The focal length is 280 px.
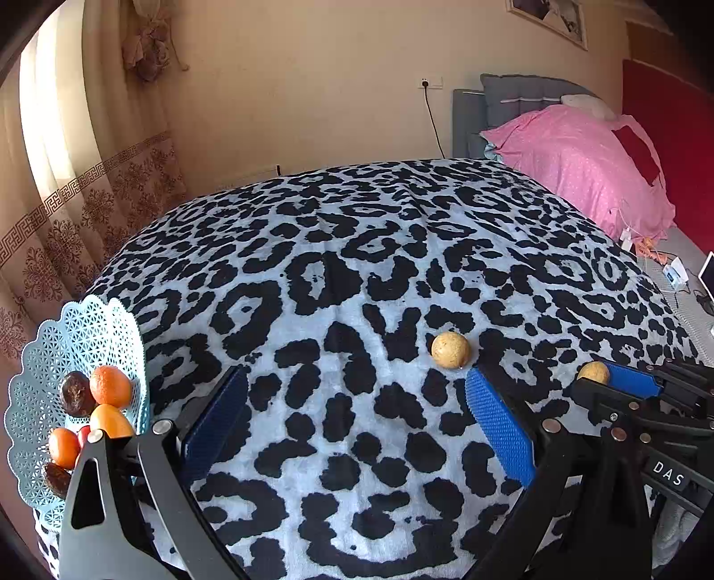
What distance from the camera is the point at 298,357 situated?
0.195 meters

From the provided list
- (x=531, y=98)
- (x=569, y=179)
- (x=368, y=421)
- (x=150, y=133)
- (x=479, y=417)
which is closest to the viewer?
(x=479, y=417)

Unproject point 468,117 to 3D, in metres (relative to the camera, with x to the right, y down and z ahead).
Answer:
(0.714, -1.099, 1.355)

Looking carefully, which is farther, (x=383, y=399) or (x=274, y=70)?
(x=274, y=70)

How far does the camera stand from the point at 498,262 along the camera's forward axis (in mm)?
253

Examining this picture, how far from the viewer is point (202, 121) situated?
112.5 centimetres

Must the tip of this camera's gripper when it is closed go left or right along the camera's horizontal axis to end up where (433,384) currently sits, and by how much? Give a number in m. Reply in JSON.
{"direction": "right", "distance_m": 0.054}

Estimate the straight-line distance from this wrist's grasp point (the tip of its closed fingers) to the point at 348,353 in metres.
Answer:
0.067

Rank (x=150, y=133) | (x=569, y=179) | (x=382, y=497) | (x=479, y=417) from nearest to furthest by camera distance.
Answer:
(x=479, y=417), (x=382, y=497), (x=569, y=179), (x=150, y=133)

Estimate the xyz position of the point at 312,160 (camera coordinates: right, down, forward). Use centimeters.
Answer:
(-24.6, -76.7, 145.6)

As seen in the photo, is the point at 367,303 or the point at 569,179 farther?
the point at 569,179

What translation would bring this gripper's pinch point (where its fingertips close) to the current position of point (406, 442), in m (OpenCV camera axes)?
(0.032, 0.056, 0.017)

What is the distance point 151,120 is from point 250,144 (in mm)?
624

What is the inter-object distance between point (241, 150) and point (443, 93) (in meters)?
1.273

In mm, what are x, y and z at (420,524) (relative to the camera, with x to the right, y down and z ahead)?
(37, 129, 108)

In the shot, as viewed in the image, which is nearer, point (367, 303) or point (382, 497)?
point (382, 497)

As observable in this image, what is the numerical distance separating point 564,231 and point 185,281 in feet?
1.558

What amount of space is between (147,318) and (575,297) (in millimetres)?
436

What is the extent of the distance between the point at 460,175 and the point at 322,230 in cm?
27.6

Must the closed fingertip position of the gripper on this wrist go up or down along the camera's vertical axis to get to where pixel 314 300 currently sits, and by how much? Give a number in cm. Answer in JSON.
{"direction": "up", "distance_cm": 2.8}

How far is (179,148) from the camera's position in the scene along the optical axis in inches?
46.18

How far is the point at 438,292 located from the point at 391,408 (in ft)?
0.366

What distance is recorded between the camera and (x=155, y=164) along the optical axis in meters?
1.038

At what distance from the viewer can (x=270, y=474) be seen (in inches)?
5.28

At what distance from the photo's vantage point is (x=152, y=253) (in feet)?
1.011

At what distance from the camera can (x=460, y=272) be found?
0.246 meters

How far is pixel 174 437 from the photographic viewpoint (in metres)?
0.063
